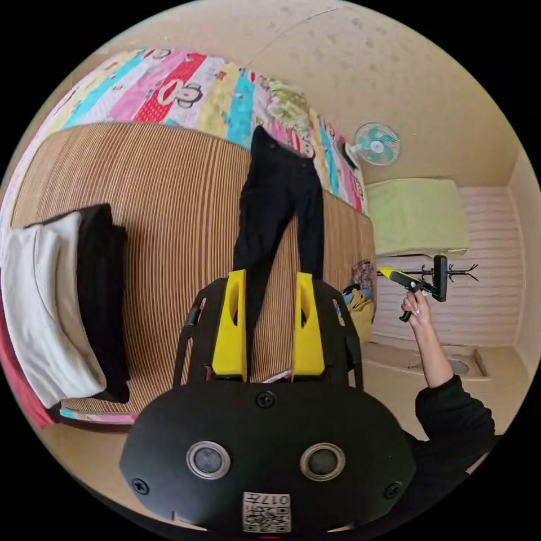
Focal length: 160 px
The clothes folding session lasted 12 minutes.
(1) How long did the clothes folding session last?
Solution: 12 minutes
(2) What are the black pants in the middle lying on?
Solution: The brown striped mat
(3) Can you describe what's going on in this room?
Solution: A gripper with yellow fingers is held over a bed where black pants are laid out and folded clothes are stacked to one side. Colorful striped bedding and a small fan are near the wall. On the right, a person's arm reaches out holding another black and yellow device.
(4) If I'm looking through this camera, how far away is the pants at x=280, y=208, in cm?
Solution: 53
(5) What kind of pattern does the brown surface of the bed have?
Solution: It has narrow stripes in lighter and darker brown.
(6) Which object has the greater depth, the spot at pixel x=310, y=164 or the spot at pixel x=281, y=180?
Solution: spot at pixel x=310, y=164
